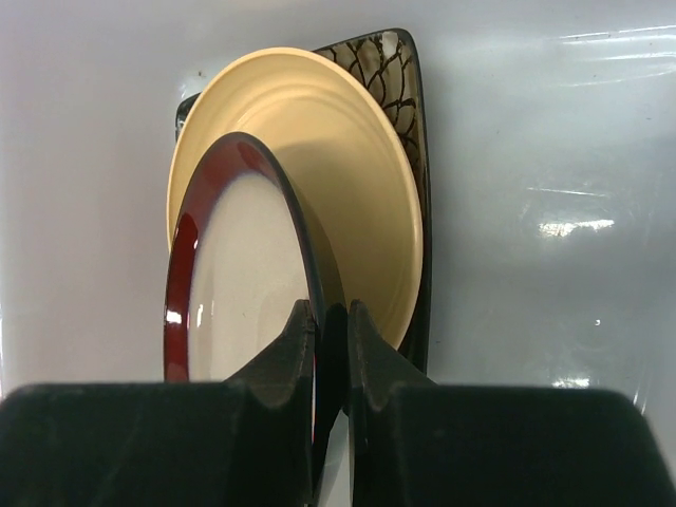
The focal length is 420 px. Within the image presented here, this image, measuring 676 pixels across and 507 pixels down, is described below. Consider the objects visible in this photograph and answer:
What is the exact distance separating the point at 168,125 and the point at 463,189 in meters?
0.24

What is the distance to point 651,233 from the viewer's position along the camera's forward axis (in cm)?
15.7

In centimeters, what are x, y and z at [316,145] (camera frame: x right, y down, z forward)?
(-1.1, -5.6, 20.7)

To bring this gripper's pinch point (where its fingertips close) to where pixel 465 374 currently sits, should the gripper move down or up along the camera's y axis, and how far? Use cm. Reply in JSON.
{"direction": "down", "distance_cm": 4.0}

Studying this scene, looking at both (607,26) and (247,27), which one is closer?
(607,26)

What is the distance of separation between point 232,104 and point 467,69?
126 mm

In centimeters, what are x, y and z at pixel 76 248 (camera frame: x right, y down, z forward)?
(-18.7, -0.7, 29.4)

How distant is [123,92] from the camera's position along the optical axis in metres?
0.29

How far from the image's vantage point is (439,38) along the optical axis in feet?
0.64

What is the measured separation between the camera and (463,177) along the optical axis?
199mm

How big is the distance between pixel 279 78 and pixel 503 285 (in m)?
0.15

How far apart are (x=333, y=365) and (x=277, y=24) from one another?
214 mm

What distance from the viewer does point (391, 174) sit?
0.18 meters

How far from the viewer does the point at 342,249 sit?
19.8 centimetres

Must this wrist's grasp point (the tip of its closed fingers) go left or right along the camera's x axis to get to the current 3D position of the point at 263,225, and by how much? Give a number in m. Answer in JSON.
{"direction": "left", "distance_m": 0.035}

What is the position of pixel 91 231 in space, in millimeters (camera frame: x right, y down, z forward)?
(-180, -19, 300)

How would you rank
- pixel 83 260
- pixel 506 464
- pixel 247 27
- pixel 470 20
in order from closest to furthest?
pixel 506 464, pixel 470 20, pixel 247 27, pixel 83 260

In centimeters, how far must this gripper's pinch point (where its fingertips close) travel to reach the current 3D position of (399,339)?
3.6

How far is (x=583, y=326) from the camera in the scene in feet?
0.57

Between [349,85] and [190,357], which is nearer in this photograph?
[349,85]

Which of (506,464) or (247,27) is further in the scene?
(247,27)

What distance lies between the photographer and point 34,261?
0.28 m

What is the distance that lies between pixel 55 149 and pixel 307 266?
0.24 metres

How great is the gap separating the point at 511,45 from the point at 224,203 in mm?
161

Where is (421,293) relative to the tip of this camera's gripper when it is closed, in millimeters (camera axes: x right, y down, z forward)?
(39, -3, 40)

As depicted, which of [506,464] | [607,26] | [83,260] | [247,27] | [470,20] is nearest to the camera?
[506,464]

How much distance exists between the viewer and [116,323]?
323 millimetres
